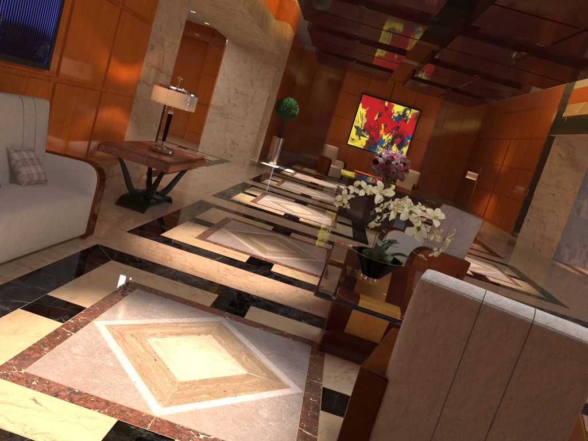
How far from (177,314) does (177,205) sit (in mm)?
2963

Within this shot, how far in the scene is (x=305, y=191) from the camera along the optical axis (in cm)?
1072

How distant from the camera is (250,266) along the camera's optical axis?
174 inches

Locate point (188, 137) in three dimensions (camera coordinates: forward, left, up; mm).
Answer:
(13846, 2867, 1704)

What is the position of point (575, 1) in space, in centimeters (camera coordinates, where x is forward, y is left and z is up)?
(516, -286, 202)

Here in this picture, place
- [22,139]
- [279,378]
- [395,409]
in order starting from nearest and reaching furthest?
1. [395,409]
2. [279,378]
3. [22,139]

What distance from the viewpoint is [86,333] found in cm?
253

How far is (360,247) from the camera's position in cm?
335

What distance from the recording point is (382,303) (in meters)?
2.79

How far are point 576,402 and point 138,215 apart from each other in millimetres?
4230

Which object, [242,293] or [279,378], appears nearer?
[279,378]

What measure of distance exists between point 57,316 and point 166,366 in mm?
655

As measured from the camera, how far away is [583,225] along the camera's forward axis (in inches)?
470

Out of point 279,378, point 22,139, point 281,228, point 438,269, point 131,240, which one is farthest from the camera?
point 281,228

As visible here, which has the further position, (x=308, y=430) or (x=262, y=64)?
(x=262, y=64)

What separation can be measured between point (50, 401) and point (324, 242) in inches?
178

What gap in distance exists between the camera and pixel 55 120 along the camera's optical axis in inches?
169

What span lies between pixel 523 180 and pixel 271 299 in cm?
1067

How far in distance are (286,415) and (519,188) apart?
1191 cm

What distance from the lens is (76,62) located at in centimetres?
432

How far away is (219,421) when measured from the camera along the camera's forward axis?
7.07 ft

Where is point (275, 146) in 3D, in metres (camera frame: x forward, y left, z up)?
(14.46, 0.53, 1.54)

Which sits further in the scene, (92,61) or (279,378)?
(92,61)
